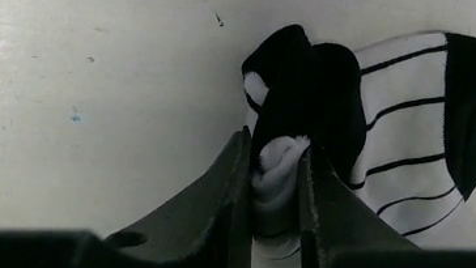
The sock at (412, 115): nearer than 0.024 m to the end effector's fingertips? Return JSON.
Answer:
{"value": false}
